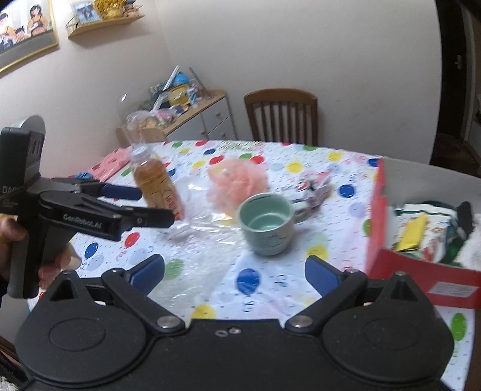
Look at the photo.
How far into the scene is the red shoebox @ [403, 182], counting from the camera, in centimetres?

33.3 centimetres

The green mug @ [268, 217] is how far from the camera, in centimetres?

39.7 centimetres

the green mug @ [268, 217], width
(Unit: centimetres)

9.8 centimetres

